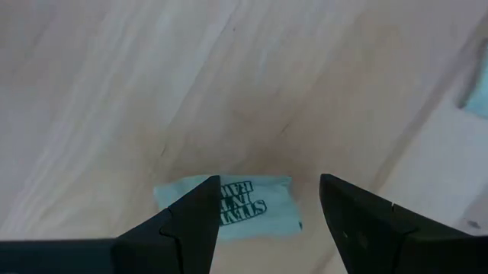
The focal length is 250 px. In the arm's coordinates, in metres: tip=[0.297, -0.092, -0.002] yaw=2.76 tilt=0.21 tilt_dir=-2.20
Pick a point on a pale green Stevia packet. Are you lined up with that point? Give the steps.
Pale green Stevia packet: at (234, 207)
Spot straight below the gripper: (267, 178)
Error right in the image: about -0.016 m
Error up in the image: about -0.013 m
Image right, in the arm's axes = (cos(yaw), sin(yaw)) = (cos(2.76), sin(2.76)) = (-0.928, 0.372)
Image up, in the arm's axes = (-sin(yaw), cos(yaw)) = (-0.372, -0.928)
Move = error right * image right + error up * image up = -0.016 * (-0.928, 0.372) + (-0.013) * (-0.372, -0.928) = (0.020, 0.006) m
Goal = tip + move = (0.297, -0.092) + (0.020, 0.006) = (0.317, -0.086) m
Distance to move = sqrt(0.020^2 + 0.006^2) = 0.021 m
Lined up (within 0.02 m)? 0.021 >= 0.02, so no
